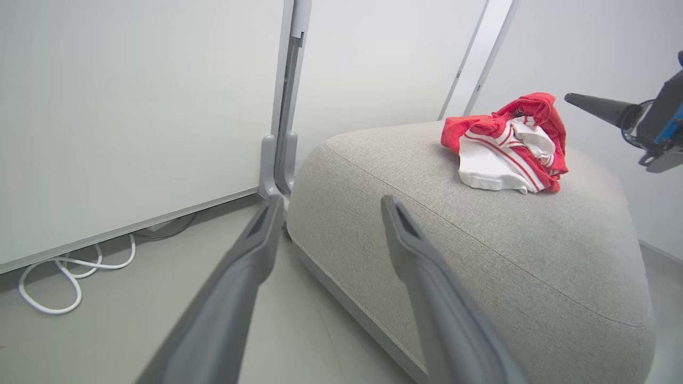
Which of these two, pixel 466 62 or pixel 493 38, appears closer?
pixel 493 38

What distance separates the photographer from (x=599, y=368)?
24.3 cm

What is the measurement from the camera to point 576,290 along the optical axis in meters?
0.269

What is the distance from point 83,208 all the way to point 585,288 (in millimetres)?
768

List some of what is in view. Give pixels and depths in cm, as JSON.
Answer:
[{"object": "clothing", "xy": [507, 143], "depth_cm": 39.4}, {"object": "sofa", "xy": [480, 256], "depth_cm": 31.0}, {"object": "grey partition post", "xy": [280, 160], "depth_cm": 78.8}]

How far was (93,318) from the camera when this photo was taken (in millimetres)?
446

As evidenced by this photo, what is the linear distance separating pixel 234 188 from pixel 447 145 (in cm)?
54.3

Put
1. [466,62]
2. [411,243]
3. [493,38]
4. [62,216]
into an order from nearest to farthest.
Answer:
[411,243], [62,216], [493,38], [466,62]

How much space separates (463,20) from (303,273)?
1246 mm

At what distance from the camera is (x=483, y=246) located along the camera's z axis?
1.028 ft

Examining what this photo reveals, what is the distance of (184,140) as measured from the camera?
547 millimetres

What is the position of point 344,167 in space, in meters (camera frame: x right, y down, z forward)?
(0.006, -0.027, 0.446)

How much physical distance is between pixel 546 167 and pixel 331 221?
0.360 m

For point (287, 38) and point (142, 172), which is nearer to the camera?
point (142, 172)

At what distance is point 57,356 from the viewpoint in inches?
15.11

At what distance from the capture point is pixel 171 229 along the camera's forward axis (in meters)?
0.654

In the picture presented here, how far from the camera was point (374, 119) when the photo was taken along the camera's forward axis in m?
1.044

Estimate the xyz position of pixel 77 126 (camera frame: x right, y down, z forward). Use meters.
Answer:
(-0.427, -0.093, 0.405)
